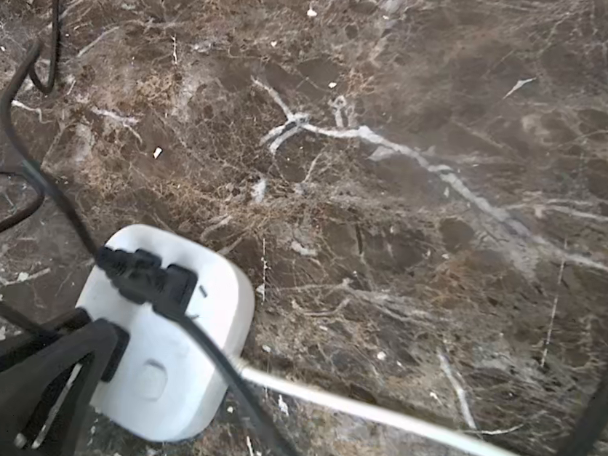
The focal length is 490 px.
- Give me the depth of pixel (284, 267). In meters, please. Reply in plain English.
- Relative to the camera, pixel (284, 267) sits at a depth of 0.282 m.
- Looking at this photo, would you say pixel (580, 405) is nearer to the camera than pixel (182, 88)? True or false?
- True.
- Could you estimate how far pixel (33, 348) is from the camera, in meters? Reply in plain English.
- Seen from the camera, pixel (33, 348) lies at a depth of 0.219 m.
- Pixel (194, 225) vs pixel (305, 446): how much deeper into the scene is the first, in meters? Reply in plain English.
- Along the depth axis, pixel (194, 225) lies beyond pixel (305, 446) by 0.053 m.
- How far apart, point to point, are pixel (305, 446) and pixel (33, 348), in meters? Reply in plain English.
- distance from pixel (305, 446) to pixel (33, 348) is roughly 0.143 m
- How far away from the viewer does pixel (572, 19) sit, in meters? Reply in plain English.
- Pixel (572, 19) appears at a camera distance of 0.288 m.
